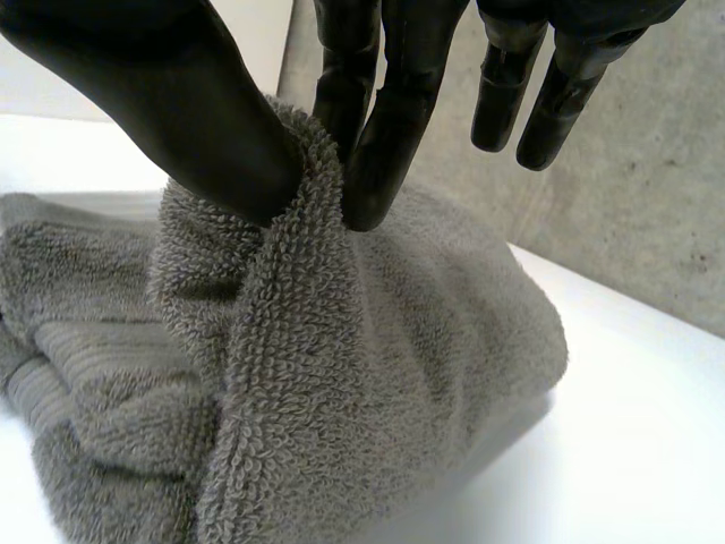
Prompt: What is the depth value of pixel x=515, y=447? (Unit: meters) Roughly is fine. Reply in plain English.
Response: The distance between the lens and pixel x=515, y=447 is 0.24 m.

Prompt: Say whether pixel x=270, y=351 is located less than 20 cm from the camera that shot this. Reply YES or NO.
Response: YES.

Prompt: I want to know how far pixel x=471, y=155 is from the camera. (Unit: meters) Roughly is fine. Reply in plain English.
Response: The range from the camera to pixel x=471, y=155 is 0.69 m.

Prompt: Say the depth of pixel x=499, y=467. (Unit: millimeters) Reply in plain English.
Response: Along the camera's viewing axis, pixel x=499, y=467 is 221 mm out.

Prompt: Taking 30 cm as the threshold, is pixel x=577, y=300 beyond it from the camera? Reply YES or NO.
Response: YES.

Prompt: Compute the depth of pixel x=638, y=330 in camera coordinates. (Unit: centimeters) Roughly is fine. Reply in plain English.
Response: Looking through the camera, pixel x=638, y=330 is about 46 cm away.

